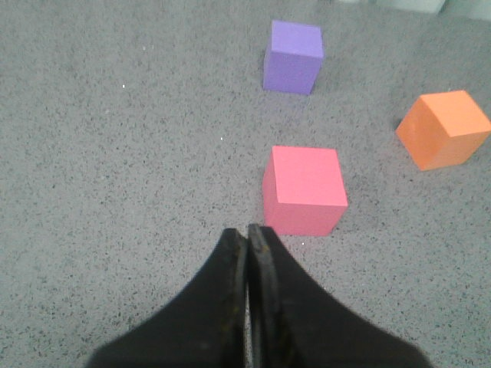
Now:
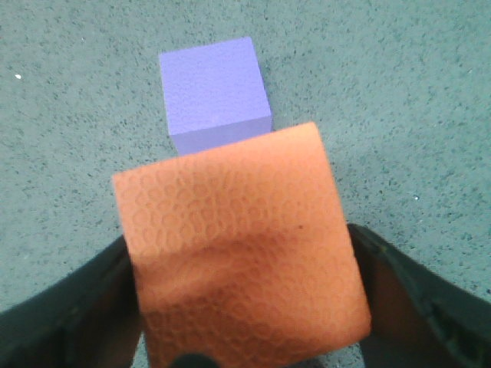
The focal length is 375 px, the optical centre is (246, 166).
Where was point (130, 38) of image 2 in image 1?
[243, 23]
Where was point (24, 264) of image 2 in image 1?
[165, 98]
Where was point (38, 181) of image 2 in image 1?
[180, 67]
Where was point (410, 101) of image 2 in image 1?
[391, 93]
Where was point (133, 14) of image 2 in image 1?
[247, 13]
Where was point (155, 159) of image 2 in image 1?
[246, 77]
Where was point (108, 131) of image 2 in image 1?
[222, 58]
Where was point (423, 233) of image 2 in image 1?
[383, 146]
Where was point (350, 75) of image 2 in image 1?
[361, 73]
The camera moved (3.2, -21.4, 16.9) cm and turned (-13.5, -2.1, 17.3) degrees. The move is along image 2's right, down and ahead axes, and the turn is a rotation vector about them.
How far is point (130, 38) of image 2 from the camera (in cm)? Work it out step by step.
Match in image 1: (243, 23)
Lens distortion: small
Corrected for the turn = (243, 23) rotated by (13.5, 2.1, -17.3) degrees = (195, -82)
Shift in y = -82 - 38 = -120 px
Pixels from centre = -82 - 166 = -248 px
Depth = (focal length * move down - pixels from centre * move ahead) / shift = (375 * (-21.4) - (-248) * 16.9) / (-120) = (-8025 - (-4191.2)) / (-120) = -3833.8 / (-120) = 31.9 cm
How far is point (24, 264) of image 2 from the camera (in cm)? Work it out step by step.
Match in image 1: (165, 98)
Lens distortion: small
Corrected for the turn = (165, 98) rotated by (13.5, 2.1, -17.3) degrees = (143, 31)
Shift in y = 31 - 264 = -233 px
Pixels from centre = 31 - 166 = -135 px
Depth = (focal length * move down - pixels from centre * move ahead) / shift = (375 * (-21.4) - (-135) * 16.9) / (-233) = (-8025 - (-2281.5)) / (-233) = -5743.5 / (-233) = 24.7 cm
